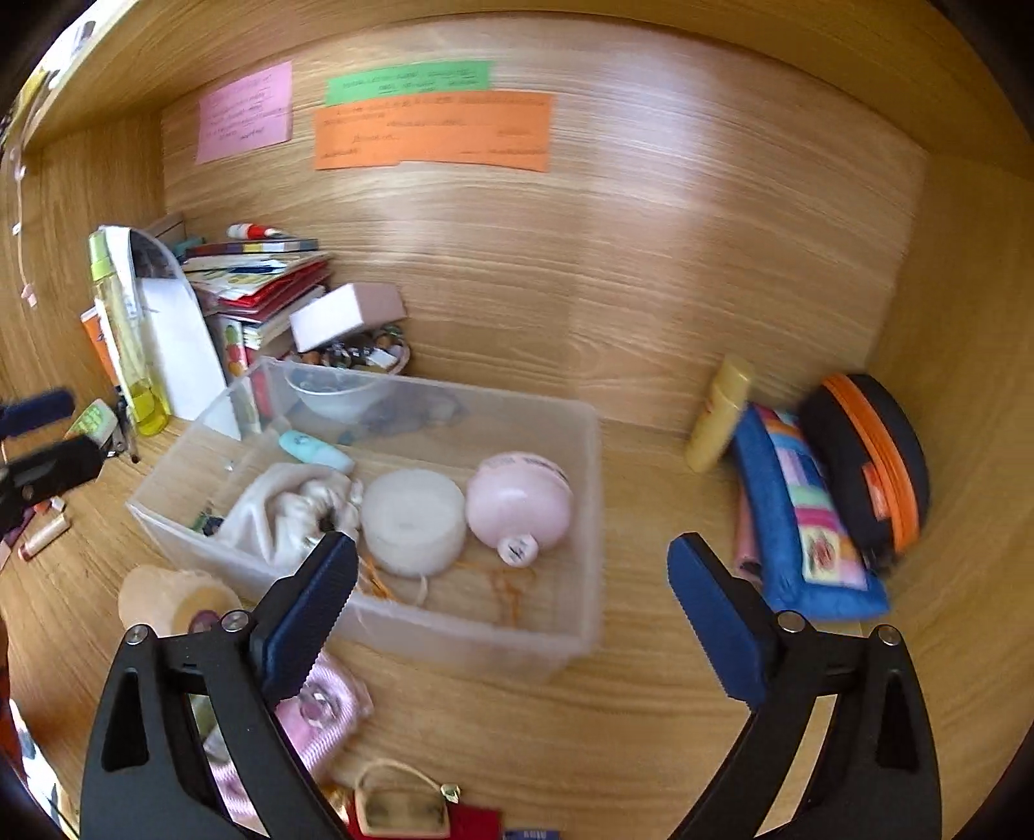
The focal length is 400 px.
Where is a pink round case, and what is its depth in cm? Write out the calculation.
Location: (517, 497)
Opposite edges: (477, 468), (562, 540)
Size in the image = sqrt((562 - 477)^2 + (540 - 468)^2) = 111 px
True size ≈ 6.4 cm
Distance from the camera = focal length * true size / size in the image = 400 * 6.4 / 111 = 23.1 cm
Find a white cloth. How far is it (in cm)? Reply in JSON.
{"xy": [284, 510], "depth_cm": 19.2}
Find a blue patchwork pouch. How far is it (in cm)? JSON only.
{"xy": [802, 524], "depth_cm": 19.7}
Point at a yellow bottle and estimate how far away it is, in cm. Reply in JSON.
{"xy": [718, 413], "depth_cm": 28.1}
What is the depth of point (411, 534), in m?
0.21
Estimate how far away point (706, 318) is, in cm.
28.9
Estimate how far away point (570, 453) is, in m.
0.26
